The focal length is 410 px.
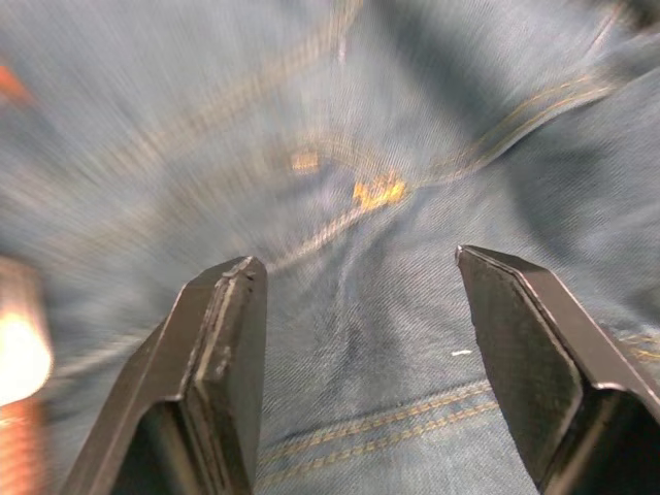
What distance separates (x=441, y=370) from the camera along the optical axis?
13.9 centimetres

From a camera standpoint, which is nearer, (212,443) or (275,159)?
(212,443)

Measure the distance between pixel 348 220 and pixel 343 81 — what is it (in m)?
0.081

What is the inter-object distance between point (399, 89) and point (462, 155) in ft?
0.160

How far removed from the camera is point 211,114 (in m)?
0.189

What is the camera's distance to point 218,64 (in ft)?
0.645

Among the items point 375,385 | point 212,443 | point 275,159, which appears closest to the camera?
point 212,443

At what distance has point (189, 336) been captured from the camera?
6.4cm

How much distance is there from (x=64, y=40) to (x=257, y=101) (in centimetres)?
9.1

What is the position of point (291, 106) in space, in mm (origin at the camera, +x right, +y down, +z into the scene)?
(-19, -67, 196)

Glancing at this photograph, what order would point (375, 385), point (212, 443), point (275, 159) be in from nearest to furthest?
point (212, 443) < point (375, 385) < point (275, 159)

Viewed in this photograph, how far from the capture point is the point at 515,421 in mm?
78

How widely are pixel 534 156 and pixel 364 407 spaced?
128 mm

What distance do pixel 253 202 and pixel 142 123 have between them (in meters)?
0.065

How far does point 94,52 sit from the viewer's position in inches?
7.33

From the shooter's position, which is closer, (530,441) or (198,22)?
(530,441)

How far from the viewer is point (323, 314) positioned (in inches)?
5.73

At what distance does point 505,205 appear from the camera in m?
0.178

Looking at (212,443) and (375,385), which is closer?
(212,443)

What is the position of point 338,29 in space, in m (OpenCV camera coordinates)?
(0.005, -0.117, 0.218)

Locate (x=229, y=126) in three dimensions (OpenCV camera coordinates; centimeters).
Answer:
(-4.7, -5.5, 18.9)

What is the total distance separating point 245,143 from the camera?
18.7 centimetres

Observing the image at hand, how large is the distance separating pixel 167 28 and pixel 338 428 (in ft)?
0.650
